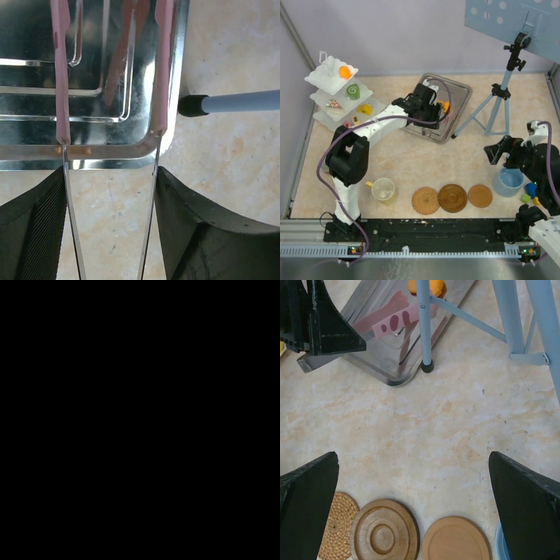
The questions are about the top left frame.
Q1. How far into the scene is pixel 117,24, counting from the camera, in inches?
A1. Approximately 8.1 in

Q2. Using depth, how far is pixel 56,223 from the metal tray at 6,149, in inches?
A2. Approximately 4.7 in

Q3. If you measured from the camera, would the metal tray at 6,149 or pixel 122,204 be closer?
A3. The metal tray at 6,149

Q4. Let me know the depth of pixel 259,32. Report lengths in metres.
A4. Approximately 0.246 m

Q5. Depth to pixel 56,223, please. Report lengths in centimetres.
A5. Approximately 11.0 cm

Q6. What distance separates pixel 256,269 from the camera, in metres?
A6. Approximately 0.055 m

